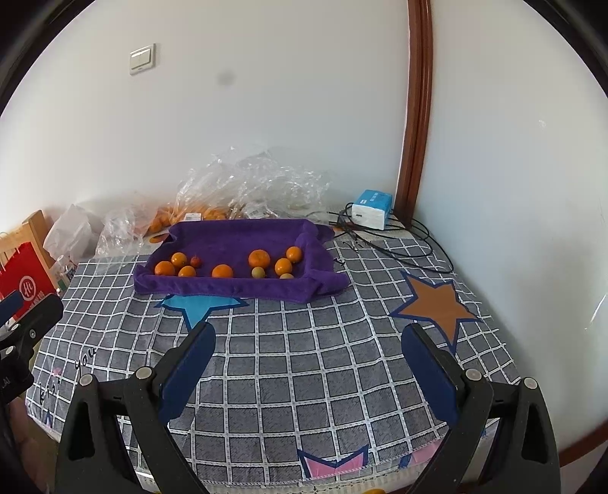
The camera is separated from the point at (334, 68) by 18.9 inches.
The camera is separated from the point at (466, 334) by 12.5 inches.
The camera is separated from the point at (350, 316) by 14.0 inches.
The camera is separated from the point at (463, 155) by 17.3 inches.
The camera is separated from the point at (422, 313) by 14.0 inches.
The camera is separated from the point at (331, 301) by 15.2 inches.
